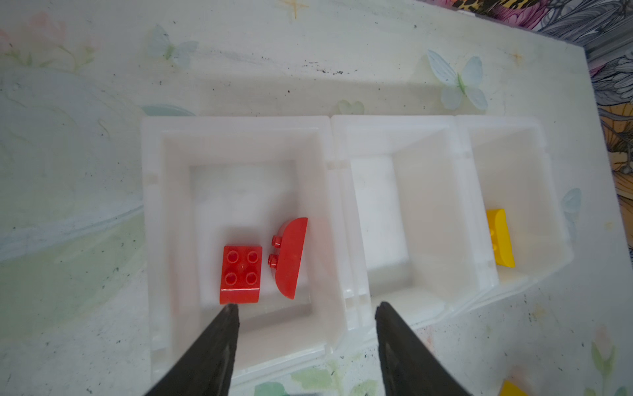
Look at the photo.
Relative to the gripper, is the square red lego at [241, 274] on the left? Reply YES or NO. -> YES
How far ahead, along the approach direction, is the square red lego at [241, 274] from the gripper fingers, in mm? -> Around 73 mm forward.
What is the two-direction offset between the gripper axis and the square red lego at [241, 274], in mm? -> Go 56 mm left and 52 mm down.
